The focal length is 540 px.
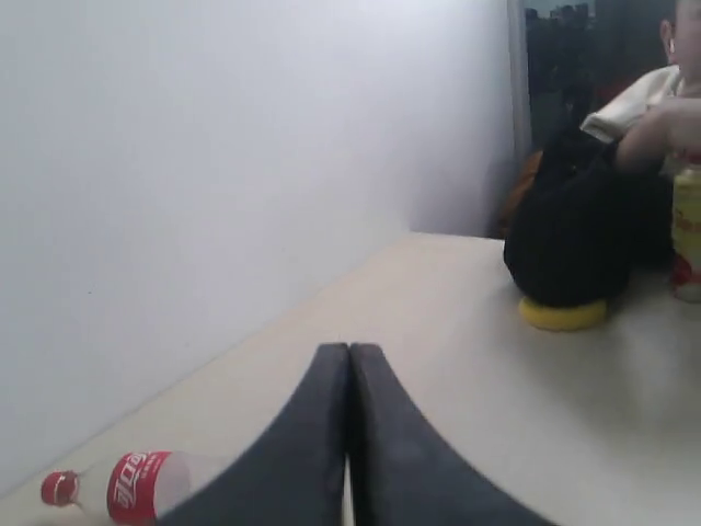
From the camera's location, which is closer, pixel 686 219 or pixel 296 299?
pixel 686 219

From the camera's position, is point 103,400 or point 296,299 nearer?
point 103,400

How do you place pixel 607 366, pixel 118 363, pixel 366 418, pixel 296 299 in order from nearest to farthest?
pixel 366 418
pixel 607 366
pixel 118 363
pixel 296 299

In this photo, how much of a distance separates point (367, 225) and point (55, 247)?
0.555m

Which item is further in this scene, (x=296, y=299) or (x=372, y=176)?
(x=372, y=176)

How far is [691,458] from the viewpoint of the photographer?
0.460 meters

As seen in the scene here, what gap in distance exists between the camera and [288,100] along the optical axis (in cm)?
81.2

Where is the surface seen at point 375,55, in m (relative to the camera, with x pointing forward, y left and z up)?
(0.961, -0.047, 0.326)

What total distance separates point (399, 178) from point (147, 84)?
547 millimetres

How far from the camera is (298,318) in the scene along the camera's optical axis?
0.838 meters

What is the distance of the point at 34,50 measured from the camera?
543 mm

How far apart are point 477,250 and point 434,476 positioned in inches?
37.14

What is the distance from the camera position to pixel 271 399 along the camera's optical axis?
645 millimetres

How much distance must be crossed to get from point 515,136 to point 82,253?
3.787ft

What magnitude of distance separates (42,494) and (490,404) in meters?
0.441

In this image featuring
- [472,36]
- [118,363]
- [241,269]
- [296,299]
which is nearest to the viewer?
[118,363]

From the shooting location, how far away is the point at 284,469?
0.230 ft

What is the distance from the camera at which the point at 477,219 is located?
134.1cm

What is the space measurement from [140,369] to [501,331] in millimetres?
460

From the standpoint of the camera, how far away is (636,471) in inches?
17.99

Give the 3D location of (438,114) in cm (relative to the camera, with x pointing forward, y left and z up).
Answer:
(114.7, -19.1, 26.4)

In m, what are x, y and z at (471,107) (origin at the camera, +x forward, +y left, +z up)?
(1.249, -0.284, 0.302)

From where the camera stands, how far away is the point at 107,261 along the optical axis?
62.2cm
